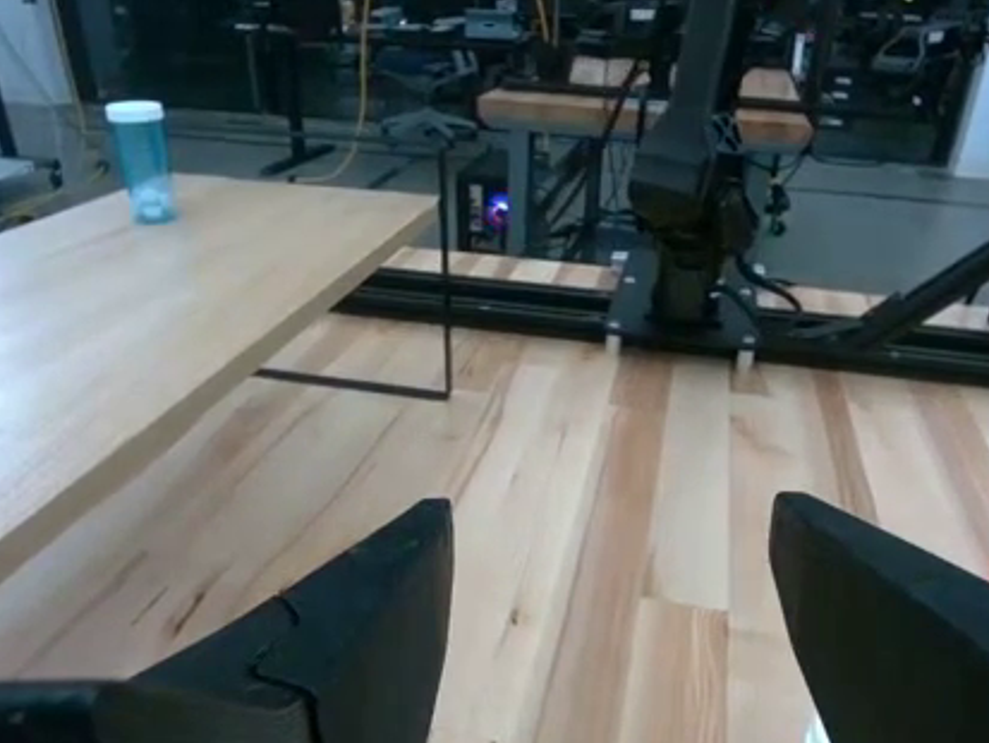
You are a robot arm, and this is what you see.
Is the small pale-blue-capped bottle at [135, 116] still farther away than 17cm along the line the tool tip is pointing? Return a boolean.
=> True
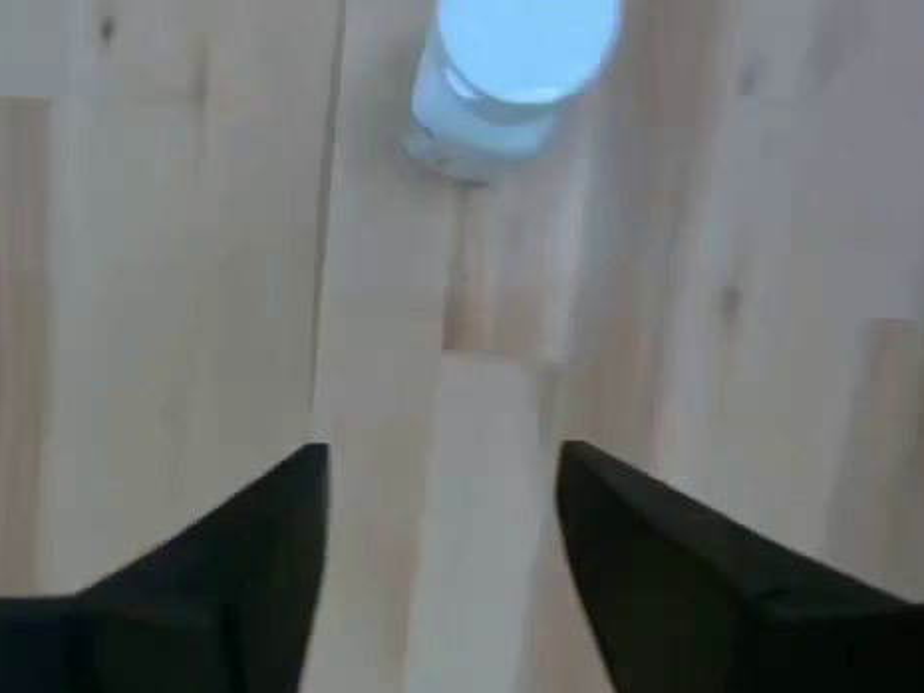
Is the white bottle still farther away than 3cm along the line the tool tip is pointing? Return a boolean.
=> True
